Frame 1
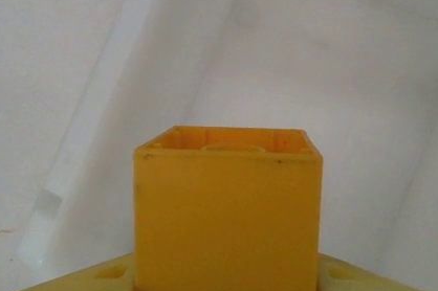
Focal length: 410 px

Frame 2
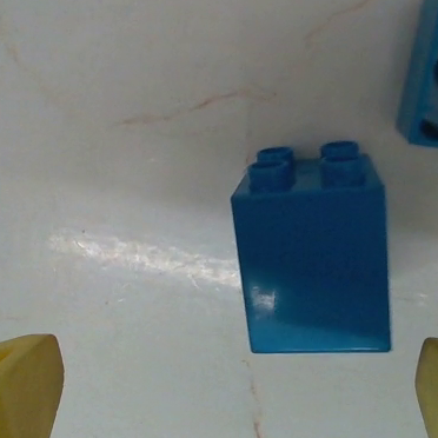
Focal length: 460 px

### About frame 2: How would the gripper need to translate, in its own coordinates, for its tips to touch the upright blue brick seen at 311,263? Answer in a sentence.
The TCP reaches the upright blue brick seen at 311,263 after a tool-frame translation of 1.5 centimeters right, 1.5 centimeters up and 1.2 centimeters forward.

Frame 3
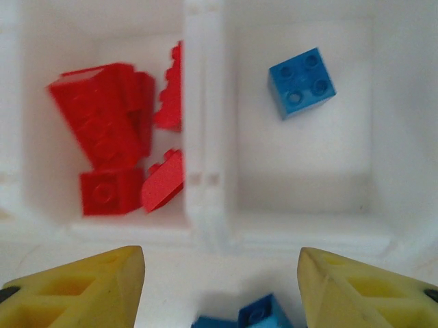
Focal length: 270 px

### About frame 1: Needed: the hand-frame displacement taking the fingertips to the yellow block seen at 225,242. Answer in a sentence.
The move that takes the tool tip to the yellow block seen at 225,242, in its own frame, is 0.0 centimeters left, 2.0 centimeters up and 1.2 centimeters back.

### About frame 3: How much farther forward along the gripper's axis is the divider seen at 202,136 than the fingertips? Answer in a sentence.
The axial distance from the jaws to the divider seen at 202,136 is 6.0 centimeters.

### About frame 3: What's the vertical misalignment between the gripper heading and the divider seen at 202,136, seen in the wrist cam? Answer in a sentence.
The gripper's vertical error to the divider seen at 202,136, expressed in its own frame, is 2.3 centimeters up.

